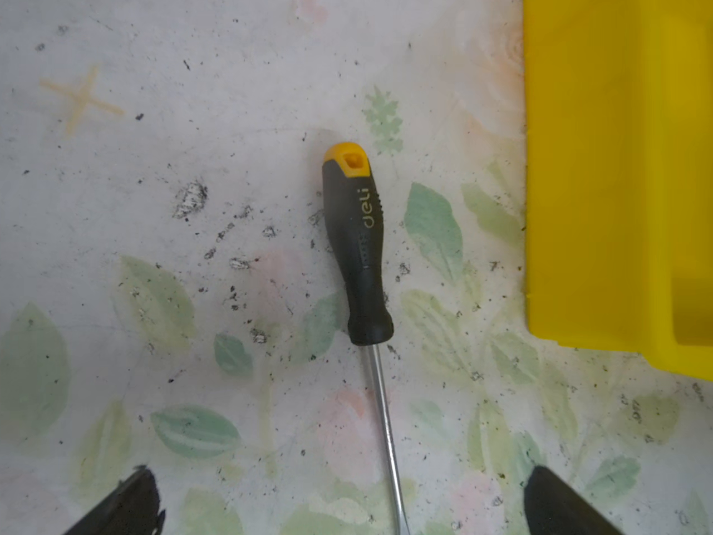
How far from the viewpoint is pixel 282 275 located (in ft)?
0.575

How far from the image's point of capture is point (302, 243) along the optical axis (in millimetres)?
180

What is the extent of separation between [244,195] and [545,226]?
0.515 feet

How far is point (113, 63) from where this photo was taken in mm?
164

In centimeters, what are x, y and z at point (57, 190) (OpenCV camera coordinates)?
(-12.3, -3.0, 15.1)

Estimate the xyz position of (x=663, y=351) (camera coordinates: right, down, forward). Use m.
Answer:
(0.111, 0.029, 0.138)

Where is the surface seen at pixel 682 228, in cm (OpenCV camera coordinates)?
(21.6, -2.4, 25.6)

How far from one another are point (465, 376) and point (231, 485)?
0.123 m

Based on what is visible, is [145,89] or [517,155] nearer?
[145,89]

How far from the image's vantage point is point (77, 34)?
0.161m

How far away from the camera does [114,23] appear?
0.167 m

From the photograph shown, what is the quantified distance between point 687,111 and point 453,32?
0.600ft

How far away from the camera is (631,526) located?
0.716 feet

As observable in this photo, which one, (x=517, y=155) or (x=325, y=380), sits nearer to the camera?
(x=325, y=380)

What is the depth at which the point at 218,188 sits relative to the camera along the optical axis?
0.171m

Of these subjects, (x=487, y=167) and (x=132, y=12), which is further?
(x=487, y=167)

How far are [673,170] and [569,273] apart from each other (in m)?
0.148

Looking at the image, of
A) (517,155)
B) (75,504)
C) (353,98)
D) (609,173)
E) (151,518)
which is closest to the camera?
(151,518)

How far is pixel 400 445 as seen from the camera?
18.2 cm

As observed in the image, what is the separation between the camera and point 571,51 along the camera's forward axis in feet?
0.642

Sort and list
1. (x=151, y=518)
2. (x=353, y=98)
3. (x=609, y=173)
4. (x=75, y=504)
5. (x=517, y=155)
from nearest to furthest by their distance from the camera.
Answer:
(x=151, y=518) → (x=75, y=504) → (x=609, y=173) → (x=353, y=98) → (x=517, y=155)

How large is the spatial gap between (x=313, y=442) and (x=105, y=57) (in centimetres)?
18.5

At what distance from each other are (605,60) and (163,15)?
20.1cm
